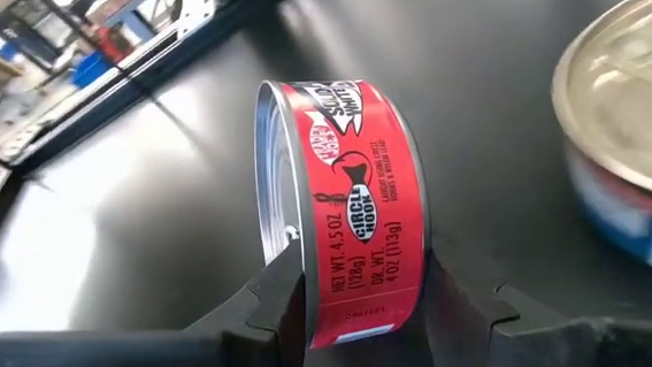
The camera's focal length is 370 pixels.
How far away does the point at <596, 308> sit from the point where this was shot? Around 10.1 centimeters.
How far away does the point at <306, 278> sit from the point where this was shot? Around 8.1 centimeters.
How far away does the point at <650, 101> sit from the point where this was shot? Around 8.6 centimeters.
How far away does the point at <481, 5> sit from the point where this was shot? Around 20.2 centimeters.
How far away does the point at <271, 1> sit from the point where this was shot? Around 36.6 centimeters.
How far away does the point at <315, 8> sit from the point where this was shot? Around 30.5 centimeters.
